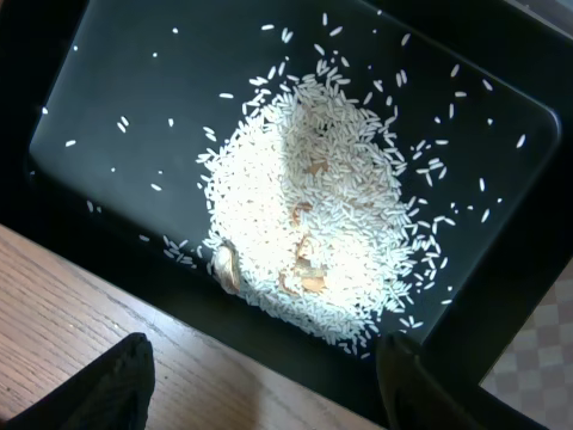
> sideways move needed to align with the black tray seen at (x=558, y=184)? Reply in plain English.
0.148m right to line up with the black tray.
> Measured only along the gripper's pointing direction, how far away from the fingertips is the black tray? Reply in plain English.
Something like 0.109m.
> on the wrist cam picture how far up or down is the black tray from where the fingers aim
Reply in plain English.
0.002m up.
